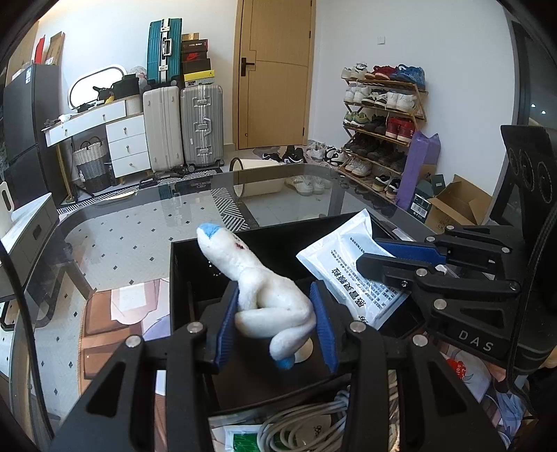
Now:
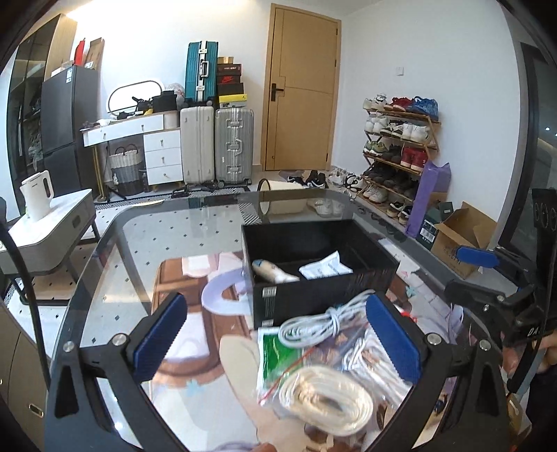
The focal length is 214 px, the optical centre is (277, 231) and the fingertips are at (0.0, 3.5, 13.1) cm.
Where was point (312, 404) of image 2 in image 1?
out of view
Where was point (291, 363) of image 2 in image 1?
out of view
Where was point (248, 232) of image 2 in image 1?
[179, 253]
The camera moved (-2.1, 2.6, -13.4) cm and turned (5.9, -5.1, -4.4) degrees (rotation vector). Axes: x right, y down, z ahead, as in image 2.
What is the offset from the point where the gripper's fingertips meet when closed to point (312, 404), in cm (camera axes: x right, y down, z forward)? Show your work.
Same point in image 1: out of view, so can't triangulate
Depth ≈ 13.0 cm
Right of the camera ≈ 2.8 cm
Down from the camera ≈ 14.1 cm
Offset = (right, down, depth) - fingertips = (2.8, 14.1, 13.0) - (0.0, 3.5, 13.1) = (2.8, 10.6, -0.1) cm
If I closed now, would that point be between the fingertips? no
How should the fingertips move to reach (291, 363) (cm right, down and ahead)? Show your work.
Same point in image 1: out of view, so can't triangulate
Depth ≈ 17.1 cm
Right of the camera ≈ 1.3 cm
Down from the camera ≈ 12.3 cm
Offset = (right, down, depth) - fingertips = (1.3, 12.3, 17.1) - (0.0, 3.5, 13.1) = (1.3, 8.8, 4.0) cm
If I closed now, would that point be between the fingertips? no
